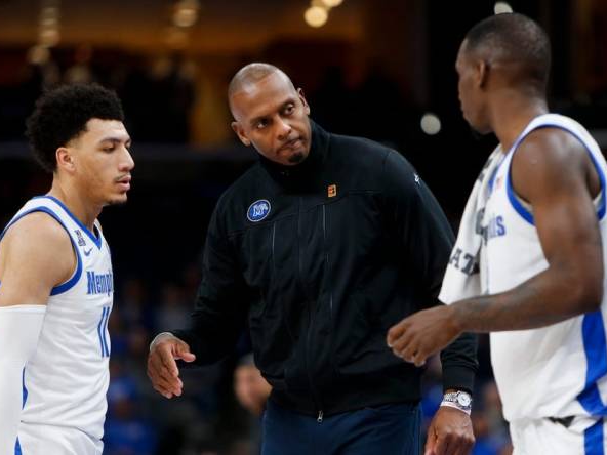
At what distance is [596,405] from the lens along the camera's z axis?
6.84m

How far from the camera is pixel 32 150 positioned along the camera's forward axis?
30.1ft

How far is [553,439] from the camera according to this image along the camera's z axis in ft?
22.8

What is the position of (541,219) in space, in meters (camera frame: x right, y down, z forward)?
(0.65, -0.02, 6.49)

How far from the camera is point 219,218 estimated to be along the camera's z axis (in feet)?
30.9

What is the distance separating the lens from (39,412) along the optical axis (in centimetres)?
830

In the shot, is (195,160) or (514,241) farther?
(195,160)

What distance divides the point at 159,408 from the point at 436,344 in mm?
22318

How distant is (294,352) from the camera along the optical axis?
881cm

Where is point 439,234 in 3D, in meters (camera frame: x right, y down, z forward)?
(0.50, 0.02, 8.76)

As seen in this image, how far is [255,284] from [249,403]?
2720 millimetres

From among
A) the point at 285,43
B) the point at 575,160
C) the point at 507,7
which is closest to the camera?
the point at 575,160

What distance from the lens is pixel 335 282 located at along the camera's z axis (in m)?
8.73

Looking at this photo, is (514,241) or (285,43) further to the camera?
(285,43)

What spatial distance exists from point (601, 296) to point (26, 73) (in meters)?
37.6

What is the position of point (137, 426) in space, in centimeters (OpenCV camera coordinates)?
(-189, 227, 2727)

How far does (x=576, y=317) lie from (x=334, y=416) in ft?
7.07

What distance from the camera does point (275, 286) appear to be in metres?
8.90

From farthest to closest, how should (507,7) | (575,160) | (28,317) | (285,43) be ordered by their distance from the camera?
(285,43)
(507,7)
(28,317)
(575,160)

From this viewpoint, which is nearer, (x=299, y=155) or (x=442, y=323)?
(x=442, y=323)

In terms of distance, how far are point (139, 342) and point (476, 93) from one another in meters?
23.4

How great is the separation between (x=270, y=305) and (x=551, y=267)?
2671 millimetres

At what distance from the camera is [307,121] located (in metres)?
9.00
